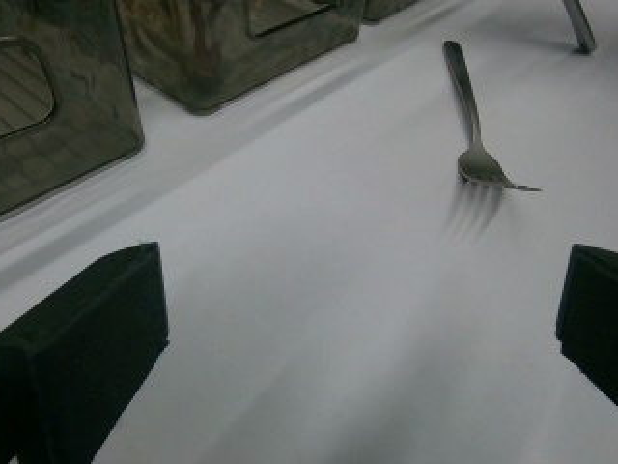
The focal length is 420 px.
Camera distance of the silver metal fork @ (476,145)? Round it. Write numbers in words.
Twenty-three centimetres.

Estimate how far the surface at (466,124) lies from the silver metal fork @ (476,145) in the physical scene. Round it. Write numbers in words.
Two centimetres.

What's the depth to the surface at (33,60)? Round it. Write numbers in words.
Fifteen centimetres.

